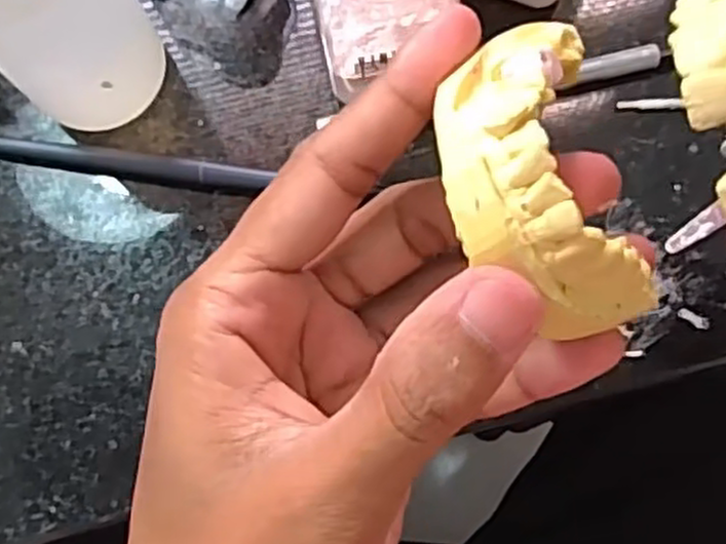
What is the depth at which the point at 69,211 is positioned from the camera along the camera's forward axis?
263 mm

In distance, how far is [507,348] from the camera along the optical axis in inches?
5.46

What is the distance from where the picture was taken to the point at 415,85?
0.528ft

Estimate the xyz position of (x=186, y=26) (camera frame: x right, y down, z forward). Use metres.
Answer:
(-0.063, -0.088, 0.283)

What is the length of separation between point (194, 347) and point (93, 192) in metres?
0.123

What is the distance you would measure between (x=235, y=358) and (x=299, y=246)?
0.027 m

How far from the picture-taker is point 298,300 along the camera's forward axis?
174 mm

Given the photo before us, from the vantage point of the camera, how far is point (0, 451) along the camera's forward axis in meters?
0.246

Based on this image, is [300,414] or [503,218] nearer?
[503,218]

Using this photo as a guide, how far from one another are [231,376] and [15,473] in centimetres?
12.3

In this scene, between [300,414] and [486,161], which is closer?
[486,161]

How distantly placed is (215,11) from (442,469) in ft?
1.253

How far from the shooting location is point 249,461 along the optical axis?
0.152 meters

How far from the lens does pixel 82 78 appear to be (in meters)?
0.234

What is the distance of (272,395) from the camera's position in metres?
0.162

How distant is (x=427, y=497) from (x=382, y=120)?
1.438 feet

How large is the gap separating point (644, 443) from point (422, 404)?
16.20 inches

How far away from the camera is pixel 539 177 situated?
0.439ft

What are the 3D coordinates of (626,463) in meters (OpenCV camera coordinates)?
(0.172, 0.124, 0.503)

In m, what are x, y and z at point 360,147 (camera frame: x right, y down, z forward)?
(0.000, -0.026, 0.162)
